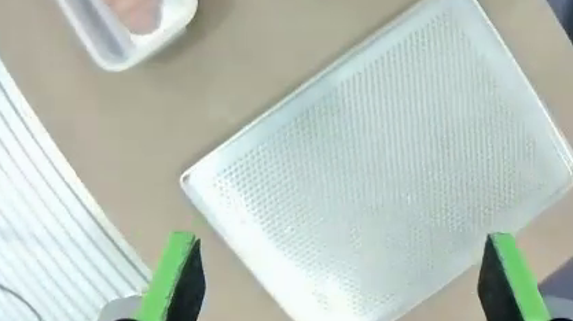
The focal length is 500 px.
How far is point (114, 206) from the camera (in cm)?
55.9
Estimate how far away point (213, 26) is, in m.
0.547
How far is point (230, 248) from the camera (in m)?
0.575
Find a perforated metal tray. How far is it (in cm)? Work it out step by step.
Position in the image: (362, 194)
Edge pixels: (253, 272), (523, 76)
Size in the image = √((523 − 253)² + (272 − 76)²) = 334 px
True size ≈ 40.6 cm
Distance = focal length × true size / size in the image = 500 × 40.6 / 334 = 60.8 cm
